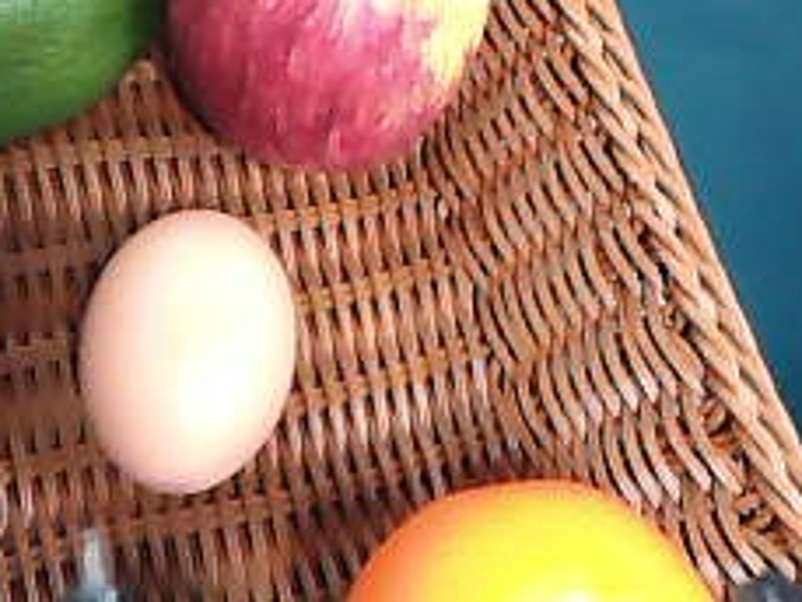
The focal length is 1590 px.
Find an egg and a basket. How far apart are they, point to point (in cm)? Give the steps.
Egg: at (187, 316), depth ~ 31.8 cm
Basket: at (516, 292), depth ~ 37.1 cm
Offset in the image plane ~ 6.8 cm
Depth offset = 37.1 - 31.8 = 5.3 cm
Distance = sqrt(offset in the image plane**2 + depth offset**2) = sqrt(6.8**2 + 5.3**2) = 8.6 cm
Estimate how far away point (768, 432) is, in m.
0.327
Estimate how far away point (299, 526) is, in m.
0.345
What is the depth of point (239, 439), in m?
0.317
